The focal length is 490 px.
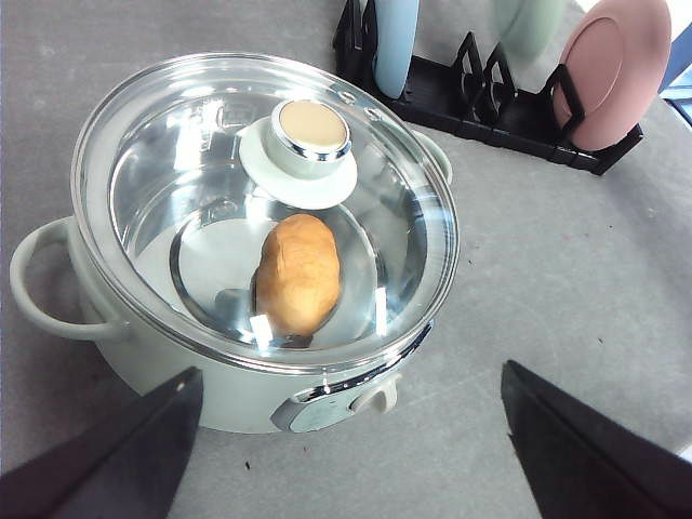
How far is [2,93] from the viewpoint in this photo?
448 mm

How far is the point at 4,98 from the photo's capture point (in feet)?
1.464

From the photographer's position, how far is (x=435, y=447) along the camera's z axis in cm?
41.3

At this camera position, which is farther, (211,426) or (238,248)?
(238,248)

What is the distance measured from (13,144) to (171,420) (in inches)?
17.03

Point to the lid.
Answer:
(265, 204)

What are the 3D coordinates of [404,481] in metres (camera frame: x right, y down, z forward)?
(0.040, 0.175, 0.389)

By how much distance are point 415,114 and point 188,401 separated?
1.839ft

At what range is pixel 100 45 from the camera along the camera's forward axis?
1.701ft

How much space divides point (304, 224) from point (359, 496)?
0.209m

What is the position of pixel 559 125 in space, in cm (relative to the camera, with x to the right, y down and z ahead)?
(28.3, -18.5, 68.0)

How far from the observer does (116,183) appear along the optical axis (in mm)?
293

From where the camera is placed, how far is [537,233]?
60.1cm

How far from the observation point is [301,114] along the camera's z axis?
27.4 centimetres

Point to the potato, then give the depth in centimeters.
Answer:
(295, 273), 32.8 centimeters

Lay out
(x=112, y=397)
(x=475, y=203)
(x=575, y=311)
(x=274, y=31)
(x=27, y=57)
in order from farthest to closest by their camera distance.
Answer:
(x=274, y=31)
(x=475, y=203)
(x=575, y=311)
(x=27, y=57)
(x=112, y=397)

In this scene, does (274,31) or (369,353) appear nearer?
(369,353)

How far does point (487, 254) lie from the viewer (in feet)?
1.812

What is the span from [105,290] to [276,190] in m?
0.102
